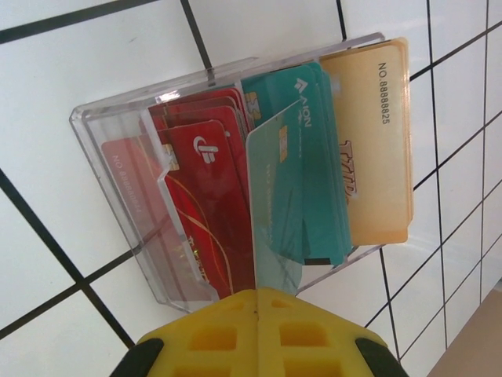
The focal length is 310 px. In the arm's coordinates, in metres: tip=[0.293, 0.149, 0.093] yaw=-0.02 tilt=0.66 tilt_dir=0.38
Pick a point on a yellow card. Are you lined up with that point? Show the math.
Yellow card: at (376, 141)
Where the gripper would land if lowered straight down: (192, 255)
Gap right in the picture ≈ 0.075 m
Gap up in the picture ≈ 0.045 m
Picture right, in the arm's axes = (cos(yaw), sin(yaw)) = (cos(-0.02), sin(-0.02)) = (1.000, -0.020)
Picture up, in the arm's axes = (-sin(yaw), cos(yaw)) = (0.020, 1.000)
Move = gap right * picture right + gap up * picture up = 0.075 * (1.000, -0.020) + 0.045 * (0.020, 1.000) = (0.076, 0.043) m
Goal = tip + move = (0.293, 0.149) + (0.076, 0.043) = (0.369, 0.192) m
Length of the move = sqrt(0.076^2 + 0.043^2) = 0.087 m
Lined up (within 0.02 m)? 0.087 >= 0.02, so no
